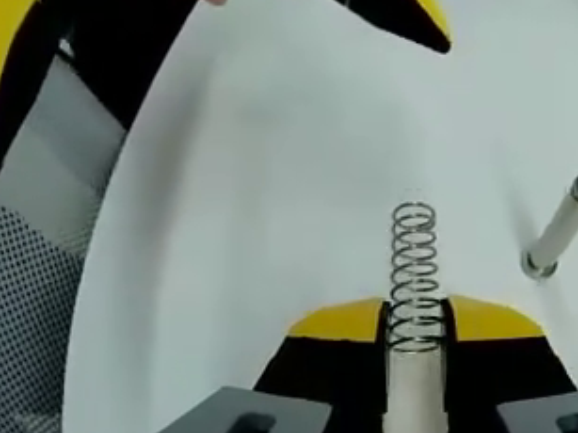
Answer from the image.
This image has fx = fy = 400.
Input: Pixel (x=449, y=213) or pixel (x=266, y=40), which one's closer?
Output: pixel (x=449, y=213)
Input: Find out if pixel (x=484, y=59) is farther than 55 centimetres from the camera
Output: no
Input: Pick the nearer of pixel (x=477, y=177) and pixel (x=371, y=66).
Output: pixel (x=477, y=177)
Input: depth of pixel (x=543, y=125)
Answer in cm. Number only.
Output: 19.5
